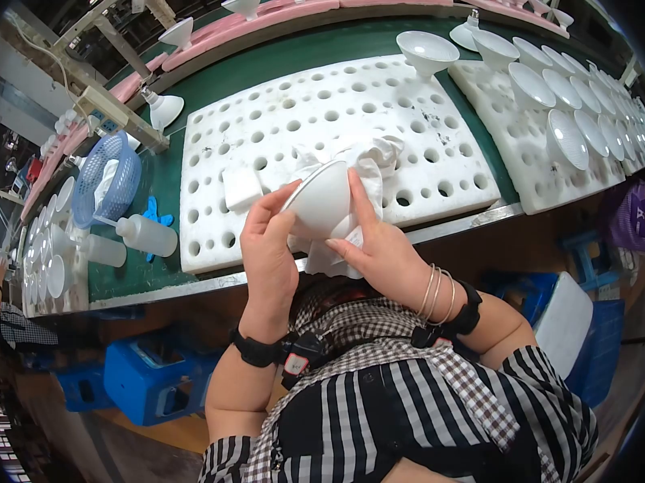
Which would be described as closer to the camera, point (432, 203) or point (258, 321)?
point (258, 321)

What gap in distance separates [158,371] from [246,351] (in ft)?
2.361

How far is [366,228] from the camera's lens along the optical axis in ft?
0.880

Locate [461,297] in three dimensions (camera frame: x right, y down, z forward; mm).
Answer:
(163, 64, 251)

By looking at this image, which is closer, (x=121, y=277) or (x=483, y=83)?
(x=483, y=83)

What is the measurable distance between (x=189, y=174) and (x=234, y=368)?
359mm

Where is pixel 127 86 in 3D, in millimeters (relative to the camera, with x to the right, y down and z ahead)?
(-610, -501, 482)

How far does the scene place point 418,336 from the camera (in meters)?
0.281

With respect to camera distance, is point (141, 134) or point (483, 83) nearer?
point (483, 83)

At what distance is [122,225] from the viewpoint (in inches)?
12.21

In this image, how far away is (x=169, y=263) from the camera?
16.77 inches

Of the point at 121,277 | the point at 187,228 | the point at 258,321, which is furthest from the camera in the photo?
the point at 121,277

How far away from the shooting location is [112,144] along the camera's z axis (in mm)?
479

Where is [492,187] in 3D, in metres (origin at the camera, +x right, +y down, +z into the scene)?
(0.276, -0.085, 0.324)

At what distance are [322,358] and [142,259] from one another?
1.400 feet

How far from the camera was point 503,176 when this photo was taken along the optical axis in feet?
1.177

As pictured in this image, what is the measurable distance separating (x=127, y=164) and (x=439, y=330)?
685 mm

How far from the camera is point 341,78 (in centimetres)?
41.6

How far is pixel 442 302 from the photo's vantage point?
244 mm

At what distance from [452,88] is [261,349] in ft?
1.971

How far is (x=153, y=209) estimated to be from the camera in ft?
1.490

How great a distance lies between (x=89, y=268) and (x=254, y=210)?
0.642 m

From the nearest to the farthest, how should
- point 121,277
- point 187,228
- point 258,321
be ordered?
point 258,321 → point 187,228 → point 121,277
